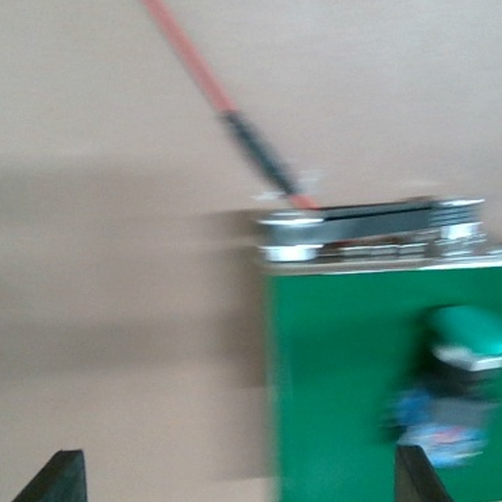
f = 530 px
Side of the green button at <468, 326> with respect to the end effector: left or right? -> right
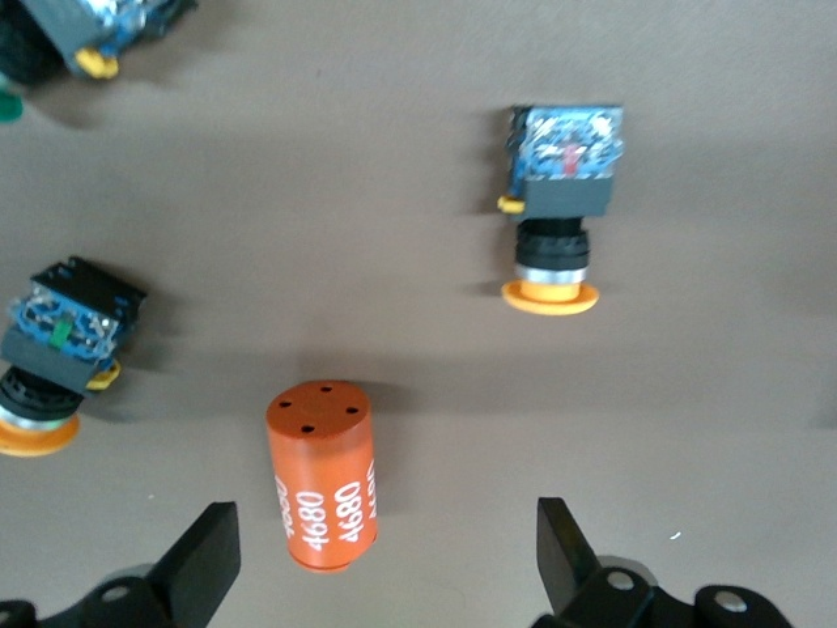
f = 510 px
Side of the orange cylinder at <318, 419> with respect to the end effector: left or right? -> left
